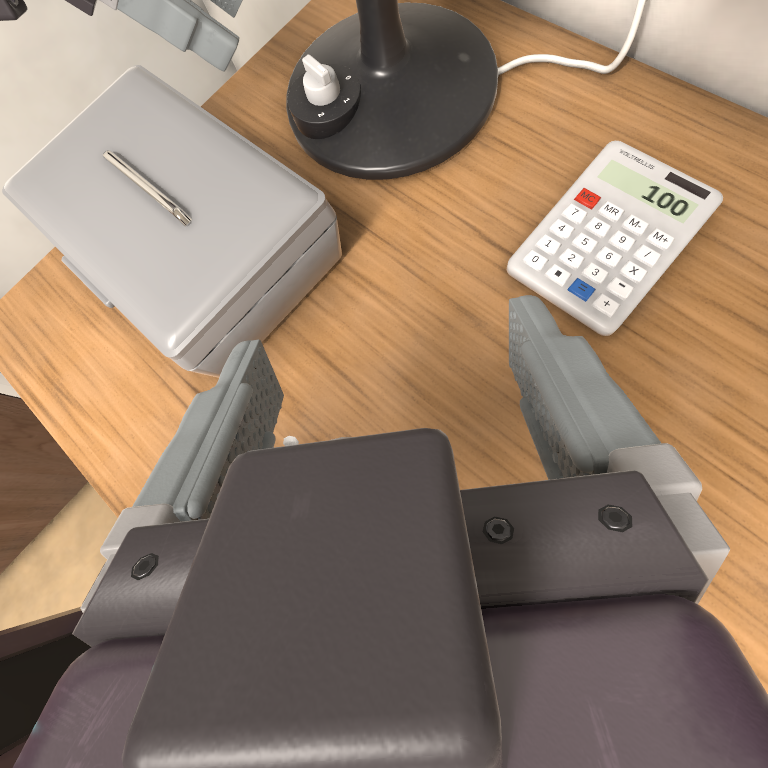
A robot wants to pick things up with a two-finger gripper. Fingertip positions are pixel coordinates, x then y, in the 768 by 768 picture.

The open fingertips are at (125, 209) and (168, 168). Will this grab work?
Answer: Yes

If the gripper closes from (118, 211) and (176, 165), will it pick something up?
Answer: Yes

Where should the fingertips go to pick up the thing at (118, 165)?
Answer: [[132, 202], [161, 174]]

